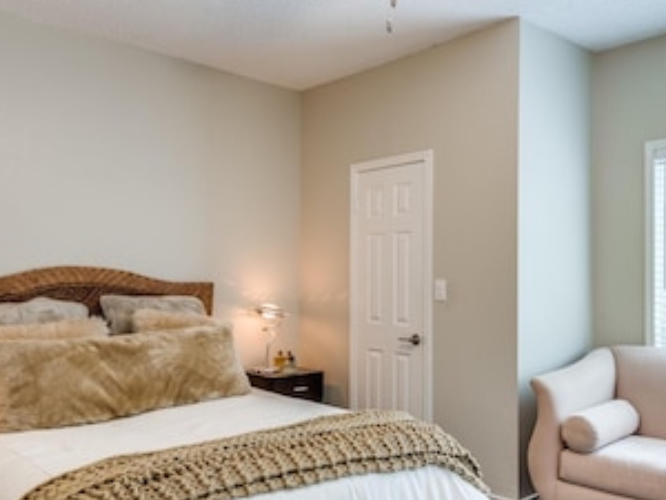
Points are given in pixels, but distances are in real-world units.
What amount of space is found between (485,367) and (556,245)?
826 millimetres

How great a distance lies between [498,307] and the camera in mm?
3519

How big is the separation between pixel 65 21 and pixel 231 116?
1195 millimetres

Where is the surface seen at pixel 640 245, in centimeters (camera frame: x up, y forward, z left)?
(2, 379, -184)

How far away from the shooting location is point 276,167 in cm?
481

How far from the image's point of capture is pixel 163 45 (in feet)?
13.3

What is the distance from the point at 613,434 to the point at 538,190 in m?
1.36

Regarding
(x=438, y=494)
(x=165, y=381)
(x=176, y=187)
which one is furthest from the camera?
(x=176, y=187)

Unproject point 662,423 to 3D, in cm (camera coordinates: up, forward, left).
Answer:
(-93, 333, -176)

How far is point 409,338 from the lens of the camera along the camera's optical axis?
158 inches

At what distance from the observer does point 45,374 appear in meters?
2.75

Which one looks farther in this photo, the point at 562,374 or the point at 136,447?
the point at 562,374

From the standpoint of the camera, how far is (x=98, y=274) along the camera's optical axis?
384 centimetres

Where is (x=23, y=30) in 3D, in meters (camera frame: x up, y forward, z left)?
(1.19, 3.70, 1.69)

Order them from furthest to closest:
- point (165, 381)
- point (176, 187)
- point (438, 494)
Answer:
point (176, 187), point (165, 381), point (438, 494)

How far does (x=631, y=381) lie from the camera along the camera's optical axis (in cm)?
351

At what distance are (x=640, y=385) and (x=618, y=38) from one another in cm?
202

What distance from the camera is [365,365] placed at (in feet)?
14.3

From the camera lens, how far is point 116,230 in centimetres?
398

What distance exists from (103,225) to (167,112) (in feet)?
2.78

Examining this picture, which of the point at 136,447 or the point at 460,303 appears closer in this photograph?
the point at 136,447

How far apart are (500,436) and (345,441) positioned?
5.14 ft

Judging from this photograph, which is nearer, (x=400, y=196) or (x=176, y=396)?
(x=176, y=396)
